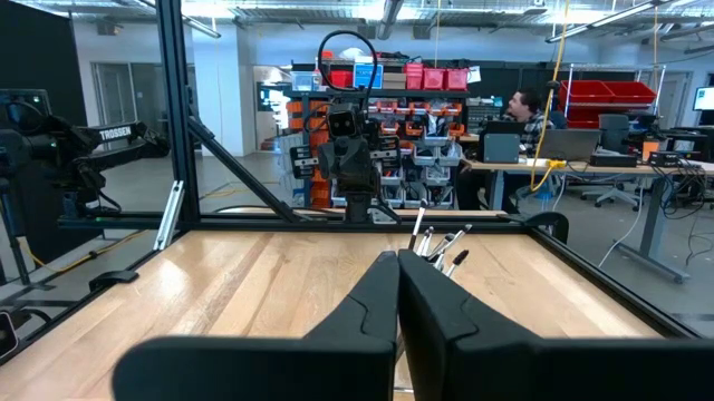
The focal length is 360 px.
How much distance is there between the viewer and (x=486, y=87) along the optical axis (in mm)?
4132

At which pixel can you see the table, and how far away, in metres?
[268,279], 0.552 metres

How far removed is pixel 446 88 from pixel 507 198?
876 millimetres

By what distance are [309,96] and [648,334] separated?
7.467ft

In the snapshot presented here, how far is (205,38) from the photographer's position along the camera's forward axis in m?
4.70

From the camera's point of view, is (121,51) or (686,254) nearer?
(686,254)

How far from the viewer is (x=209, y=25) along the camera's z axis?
15.442 ft

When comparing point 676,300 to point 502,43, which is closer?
point 676,300

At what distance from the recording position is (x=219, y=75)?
15.654 ft

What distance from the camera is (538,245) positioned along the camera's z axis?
0.70 meters

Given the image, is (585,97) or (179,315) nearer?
(179,315)

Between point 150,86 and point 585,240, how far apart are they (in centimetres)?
516.9

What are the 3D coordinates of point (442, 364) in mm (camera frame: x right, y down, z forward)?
(15, 29, 64)

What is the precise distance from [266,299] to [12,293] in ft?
9.61

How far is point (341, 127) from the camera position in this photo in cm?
60.4

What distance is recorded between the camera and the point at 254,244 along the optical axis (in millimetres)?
683

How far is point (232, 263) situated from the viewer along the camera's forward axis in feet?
1.97

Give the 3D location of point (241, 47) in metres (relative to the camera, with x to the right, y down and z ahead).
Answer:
(-1.570, -2.081, 4.805)
